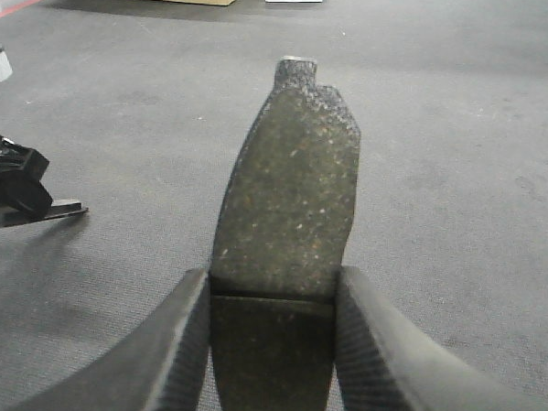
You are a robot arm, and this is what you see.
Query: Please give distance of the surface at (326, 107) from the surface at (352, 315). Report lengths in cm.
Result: 5.0cm
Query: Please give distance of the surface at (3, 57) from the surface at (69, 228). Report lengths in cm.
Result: 18.7cm
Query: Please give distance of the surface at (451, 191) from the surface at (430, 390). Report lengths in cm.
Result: 47.7cm
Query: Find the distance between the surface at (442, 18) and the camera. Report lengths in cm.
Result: 97.6cm
